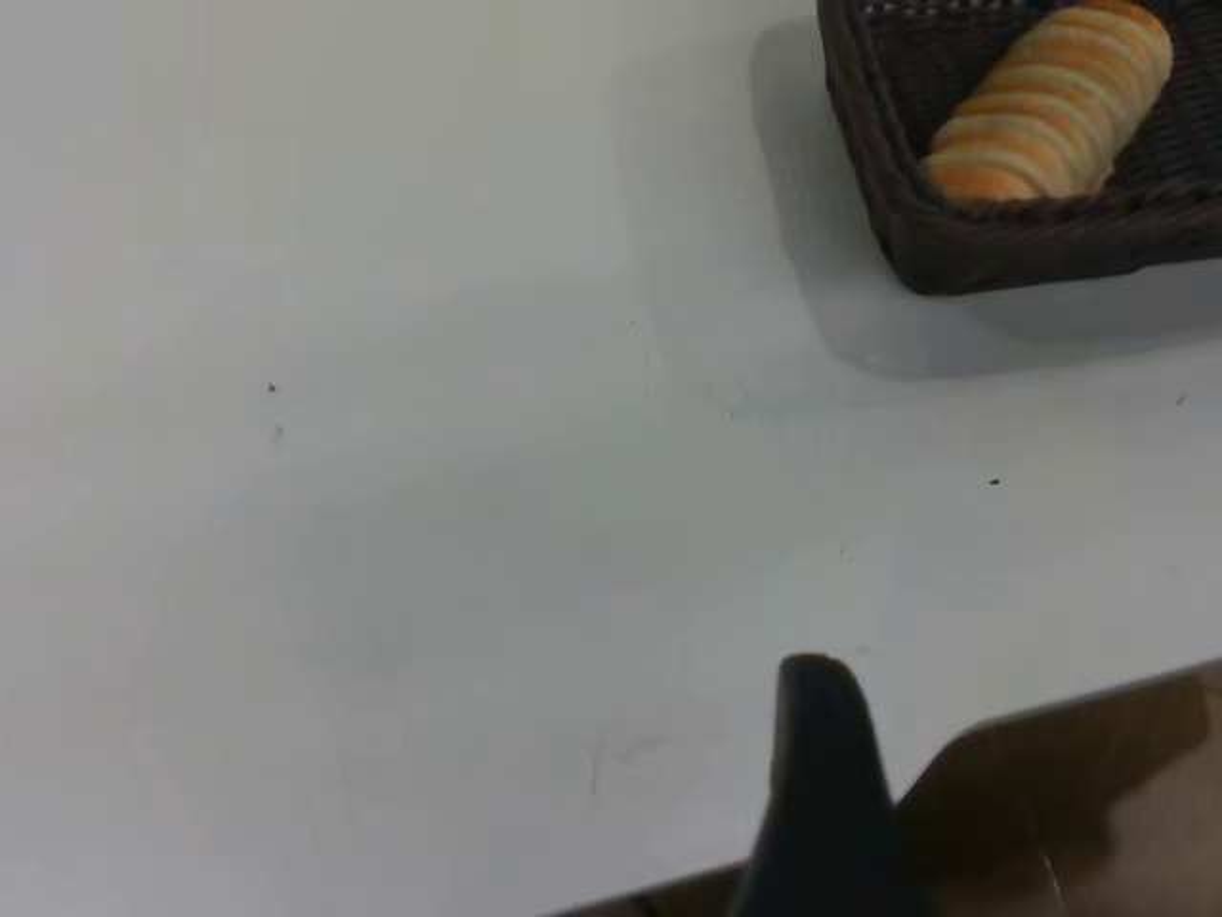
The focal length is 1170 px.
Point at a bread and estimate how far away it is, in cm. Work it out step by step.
Position in the image: (1056, 100)
Opposite edges: (1000, 61), (1114, 165)
Span in pixels = sqrt((1114 - 1000)^2 + (165 - 61)^2) = 154 px
True span ≈ 6.4 cm
Depth = focal length * true span / span in pixels = 1170 * 6.4 / 154 = 48.6 cm
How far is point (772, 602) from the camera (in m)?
0.451
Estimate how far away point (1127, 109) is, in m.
0.476
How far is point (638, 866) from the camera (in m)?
0.413
